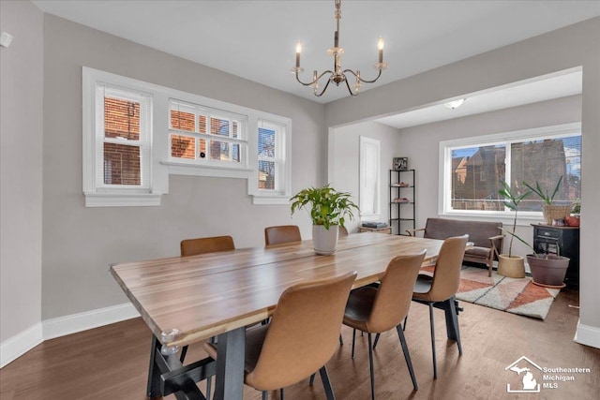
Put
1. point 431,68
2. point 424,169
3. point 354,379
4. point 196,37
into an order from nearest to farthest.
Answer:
point 354,379 < point 196,37 < point 431,68 < point 424,169

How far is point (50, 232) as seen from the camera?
238 cm

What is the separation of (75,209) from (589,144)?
427cm

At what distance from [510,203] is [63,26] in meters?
5.99

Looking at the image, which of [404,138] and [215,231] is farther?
[404,138]

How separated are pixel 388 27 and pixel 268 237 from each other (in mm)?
2092

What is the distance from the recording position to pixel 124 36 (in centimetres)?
266

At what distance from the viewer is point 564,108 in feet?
13.8

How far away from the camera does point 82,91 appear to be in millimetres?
2496

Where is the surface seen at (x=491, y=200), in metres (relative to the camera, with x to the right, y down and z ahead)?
(3.36, 0.02, 5.06)

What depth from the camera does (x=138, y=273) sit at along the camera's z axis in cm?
149

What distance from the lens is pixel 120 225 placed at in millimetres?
2719

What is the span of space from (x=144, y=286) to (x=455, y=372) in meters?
2.00

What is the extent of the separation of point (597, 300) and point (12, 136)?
4.60 meters

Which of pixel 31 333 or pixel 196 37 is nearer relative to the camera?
pixel 31 333

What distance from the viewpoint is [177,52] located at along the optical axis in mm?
2975

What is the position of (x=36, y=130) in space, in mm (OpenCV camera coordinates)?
(-2079, -547, 2277)

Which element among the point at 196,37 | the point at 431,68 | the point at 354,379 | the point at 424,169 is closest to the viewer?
the point at 354,379

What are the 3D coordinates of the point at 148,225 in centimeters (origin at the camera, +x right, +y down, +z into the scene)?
(-151, 25, 288)

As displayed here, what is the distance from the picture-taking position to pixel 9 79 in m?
2.07

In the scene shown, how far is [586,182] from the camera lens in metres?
2.31

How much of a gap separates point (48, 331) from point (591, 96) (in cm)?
476

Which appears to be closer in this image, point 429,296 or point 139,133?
point 429,296
